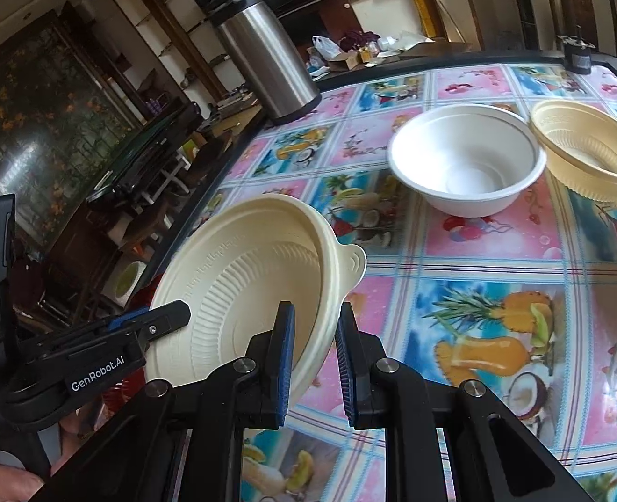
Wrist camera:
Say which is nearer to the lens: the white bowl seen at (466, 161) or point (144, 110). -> The white bowl seen at (466, 161).
